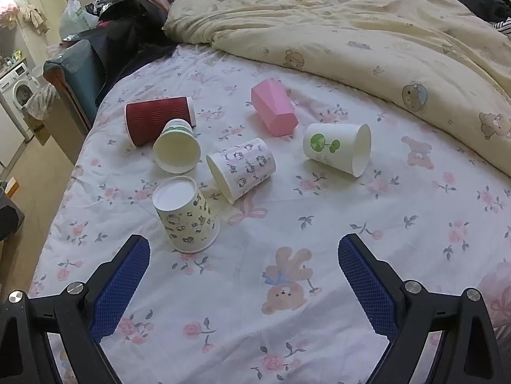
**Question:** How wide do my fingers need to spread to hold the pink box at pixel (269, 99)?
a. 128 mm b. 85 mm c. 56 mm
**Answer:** c.

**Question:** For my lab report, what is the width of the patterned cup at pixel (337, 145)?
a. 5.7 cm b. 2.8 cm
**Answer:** a.

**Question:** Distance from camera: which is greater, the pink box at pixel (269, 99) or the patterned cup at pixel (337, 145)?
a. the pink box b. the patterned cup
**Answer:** a.

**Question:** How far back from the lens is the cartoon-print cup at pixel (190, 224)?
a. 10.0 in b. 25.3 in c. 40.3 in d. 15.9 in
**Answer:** a.

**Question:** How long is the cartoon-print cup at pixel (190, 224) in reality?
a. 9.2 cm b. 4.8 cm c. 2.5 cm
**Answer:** a.

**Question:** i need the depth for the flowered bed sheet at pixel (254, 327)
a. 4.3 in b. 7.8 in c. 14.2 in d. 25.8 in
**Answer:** b.

